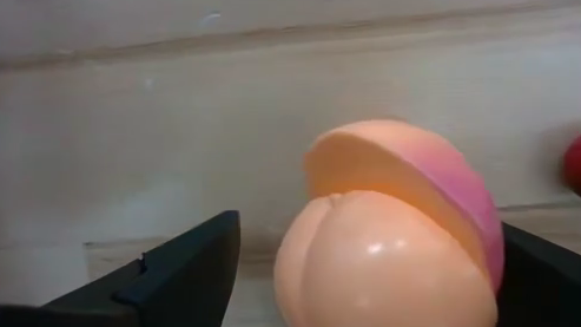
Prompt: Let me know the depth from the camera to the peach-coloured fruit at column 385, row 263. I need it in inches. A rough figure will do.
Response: 3 inches.

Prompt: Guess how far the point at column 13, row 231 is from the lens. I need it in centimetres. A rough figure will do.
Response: 13 centimetres.

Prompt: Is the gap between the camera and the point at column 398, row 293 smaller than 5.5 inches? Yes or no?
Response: Yes.

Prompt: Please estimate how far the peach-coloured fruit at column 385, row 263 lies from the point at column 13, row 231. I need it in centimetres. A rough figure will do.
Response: 12 centimetres.

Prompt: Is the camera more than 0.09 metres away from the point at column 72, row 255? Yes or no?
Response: Yes.

